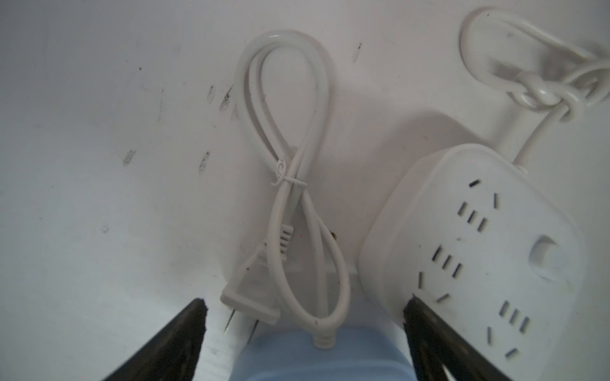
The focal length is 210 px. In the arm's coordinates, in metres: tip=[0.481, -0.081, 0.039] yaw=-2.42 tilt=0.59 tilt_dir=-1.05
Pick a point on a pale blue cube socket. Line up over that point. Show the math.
Pale blue cube socket: at (297, 356)
Where the gripper would land: (295, 287)
Gap right in the image ≈ 0.000 m
Gap up in the image ≈ -0.023 m
Image right, in the arm's axes = (cos(yaw), sin(yaw)) = (cos(-2.42), sin(-2.42)) = (-0.751, -0.661)
Image up, in the arm's axes = (-sin(yaw), cos(yaw)) = (0.661, -0.751)
Move = gap right × image right + gap up × image up = 0.000 × (-0.751, -0.661) + (-0.023) × (0.661, -0.751) = (-0.015, 0.017) m
Target = tip + move = (0.481, -0.081) + (-0.015, 0.017) = (0.466, -0.064) m
Distance to move = √((-0.015)² + 0.017²) = 0.023 m
Already lined up (within 0.02 m)? 0.023 ≥ 0.02, so no
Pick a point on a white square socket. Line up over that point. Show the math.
White square socket: at (478, 247)
Where the gripper would land: (295, 287)
Gap right in the image ≈ 0.086 m
Gap up in the image ≈ 0.024 m
Image right, in the arm's axes = (cos(yaw), sin(yaw)) = (cos(-2.42), sin(-2.42)) = (-0.751, -0.661)
Image up, in the arm's axes = (-sin(yaw), cos(yaw)) = (0.661, -0.751)
Move = gap right × image right + gap up × image up = 0.086 × (-0.751, -0.661) + 0.024 × (0.661, -0.751) = (-0.049, -0.075) m
Target = tip + move = (0.481, -0.081) + (-0.049, -0.075) = (0.432, -0.156) m
Distance to move = √((-0.049)² + (-0.075)²) = 0.090 m
Already lined up (within 0.02 m)? 0.090 ≥ 0.02, so no
